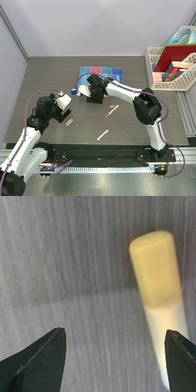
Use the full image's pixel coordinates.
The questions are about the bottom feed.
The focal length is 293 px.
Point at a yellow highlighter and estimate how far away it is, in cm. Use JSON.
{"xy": [157, 296], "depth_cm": 16.3}
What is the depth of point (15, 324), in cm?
17.2
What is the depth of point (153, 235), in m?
0.151
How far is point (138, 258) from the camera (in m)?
0.151
